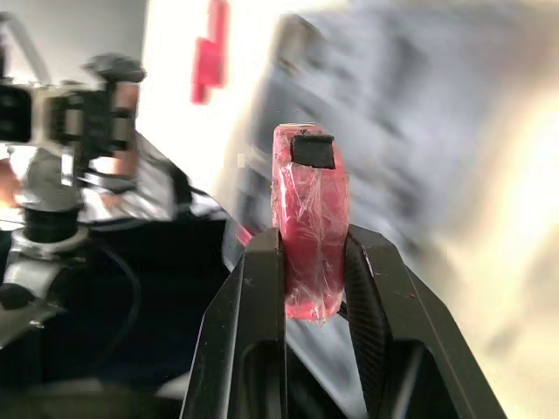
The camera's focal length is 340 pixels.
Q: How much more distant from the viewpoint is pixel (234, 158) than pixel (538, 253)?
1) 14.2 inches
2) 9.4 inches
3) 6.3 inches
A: 2)
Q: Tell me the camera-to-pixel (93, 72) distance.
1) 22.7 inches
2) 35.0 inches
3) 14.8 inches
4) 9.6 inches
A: 4)
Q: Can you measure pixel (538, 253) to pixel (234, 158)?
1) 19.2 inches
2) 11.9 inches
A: 2)
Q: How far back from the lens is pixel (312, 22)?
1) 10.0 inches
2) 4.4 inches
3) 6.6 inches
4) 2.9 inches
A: 1)
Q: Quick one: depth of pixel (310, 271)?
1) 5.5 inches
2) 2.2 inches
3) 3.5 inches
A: 3)
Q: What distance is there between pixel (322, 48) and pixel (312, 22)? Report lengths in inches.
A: 1.0 inches
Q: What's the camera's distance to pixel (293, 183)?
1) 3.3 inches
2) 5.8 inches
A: 1)
